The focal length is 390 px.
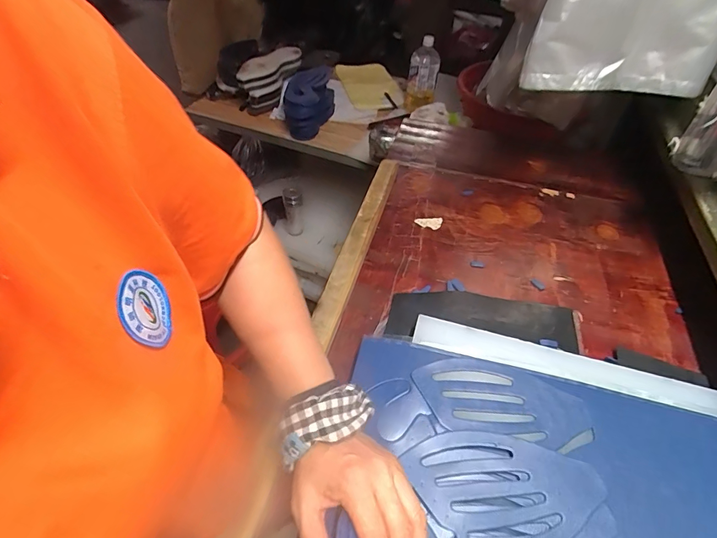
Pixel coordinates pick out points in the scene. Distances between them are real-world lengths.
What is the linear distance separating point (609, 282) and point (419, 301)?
0.954 ft

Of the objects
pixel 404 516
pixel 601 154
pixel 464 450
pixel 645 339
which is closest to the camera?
pixel 404 516

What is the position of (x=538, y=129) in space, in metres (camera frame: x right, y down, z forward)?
(0.514, -0.397, 1.116)

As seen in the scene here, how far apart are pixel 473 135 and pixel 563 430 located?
66.3 cm

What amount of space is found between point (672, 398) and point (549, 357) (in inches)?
4.92

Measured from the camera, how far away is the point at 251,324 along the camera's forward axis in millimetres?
357

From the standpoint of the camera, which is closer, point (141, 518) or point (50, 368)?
point (50, 368)

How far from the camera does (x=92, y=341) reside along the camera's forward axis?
7.18 inches

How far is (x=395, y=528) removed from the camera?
0.28 metres

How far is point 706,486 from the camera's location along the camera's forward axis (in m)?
0.35

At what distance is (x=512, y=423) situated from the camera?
390 millimetres

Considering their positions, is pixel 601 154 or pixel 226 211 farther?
pixel 601 154

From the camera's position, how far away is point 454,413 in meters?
0.40

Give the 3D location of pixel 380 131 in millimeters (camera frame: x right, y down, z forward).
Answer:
(51, -311, 885)

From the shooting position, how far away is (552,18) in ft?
1.84

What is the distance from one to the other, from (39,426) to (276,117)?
1.26m

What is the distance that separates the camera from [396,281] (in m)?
0.56

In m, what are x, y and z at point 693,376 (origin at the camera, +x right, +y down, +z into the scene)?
(0.382, 0.123, 0.445)

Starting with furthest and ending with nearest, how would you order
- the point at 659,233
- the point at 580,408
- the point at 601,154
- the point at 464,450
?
the point at 601,154, the point at 659,233, the point at 580,408, the point at 464,450

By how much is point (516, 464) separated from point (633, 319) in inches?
12.08

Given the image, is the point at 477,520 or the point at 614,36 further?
the point at 614,36

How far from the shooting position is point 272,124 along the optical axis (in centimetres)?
130.4

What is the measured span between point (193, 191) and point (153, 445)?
0.15 metres
